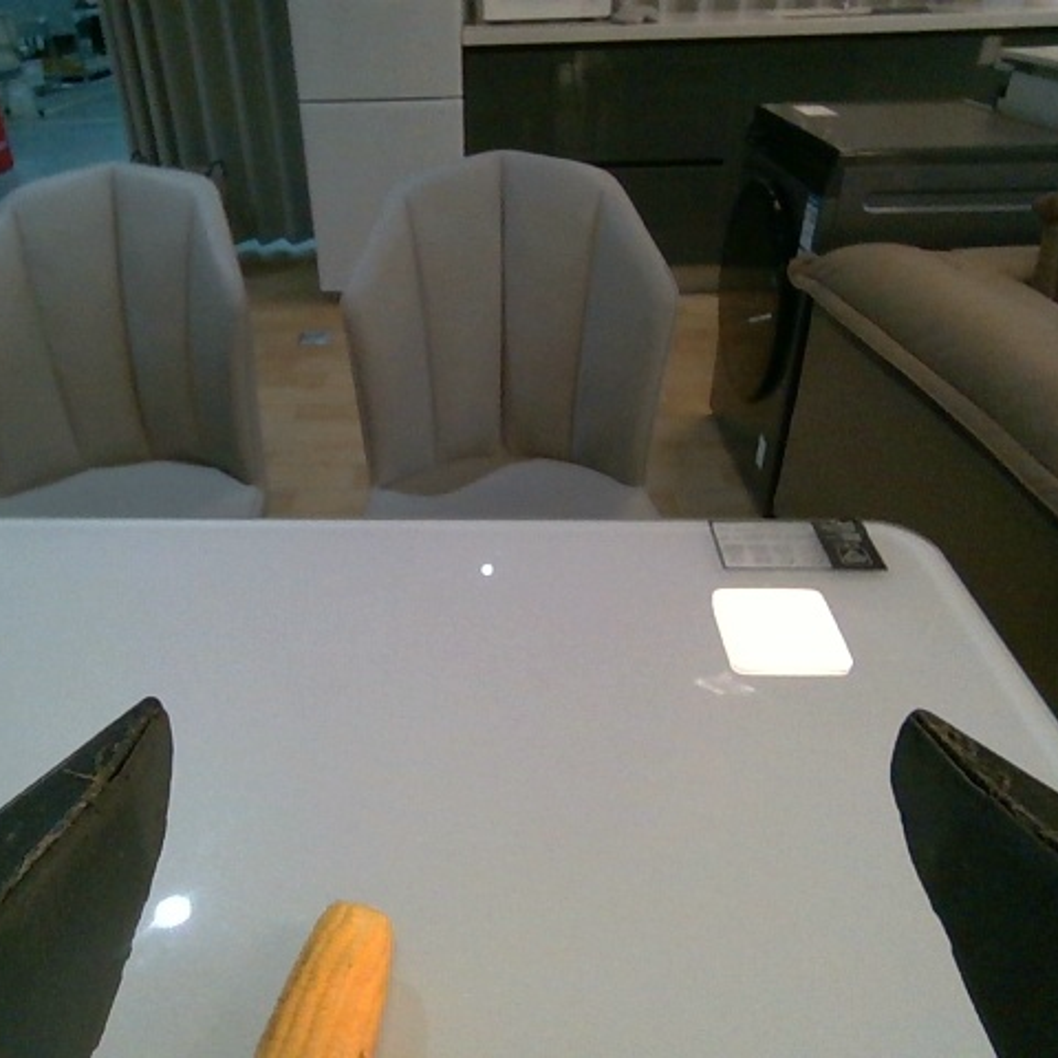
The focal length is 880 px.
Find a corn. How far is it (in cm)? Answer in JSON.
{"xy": [329, 1012], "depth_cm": 36.8}
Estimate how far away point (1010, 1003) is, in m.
0.08
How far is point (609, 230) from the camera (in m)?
1.15
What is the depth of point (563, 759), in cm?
57.5
